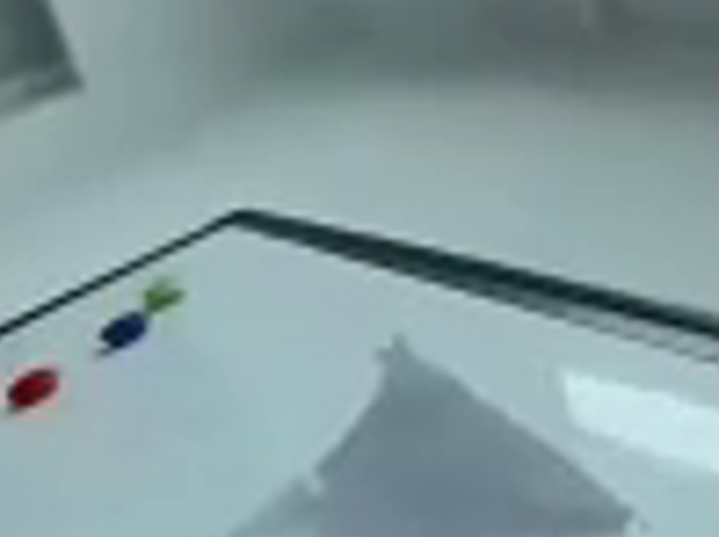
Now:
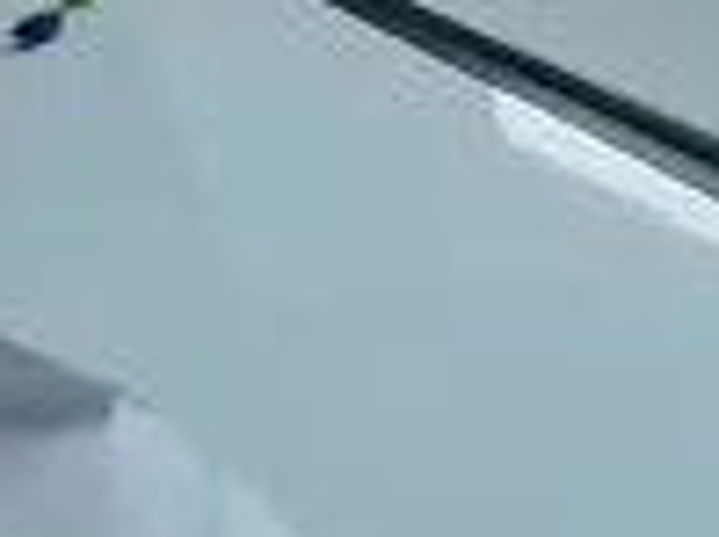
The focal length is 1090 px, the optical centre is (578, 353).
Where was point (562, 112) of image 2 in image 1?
[637, 336]
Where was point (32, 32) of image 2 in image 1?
[119, 334]
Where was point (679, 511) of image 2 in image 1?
out of view
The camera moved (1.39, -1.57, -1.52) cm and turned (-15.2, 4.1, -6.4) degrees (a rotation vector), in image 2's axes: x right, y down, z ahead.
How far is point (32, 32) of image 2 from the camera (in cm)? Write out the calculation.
Match in image 1: (119, 334)
Lens distortion: too large to triangulate
Estimated depth ≈ 54.0 cm
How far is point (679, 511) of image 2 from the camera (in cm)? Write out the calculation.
Match in image 1: out of view, so can't triangulate
Estimated depth ≈ 21.1 cm
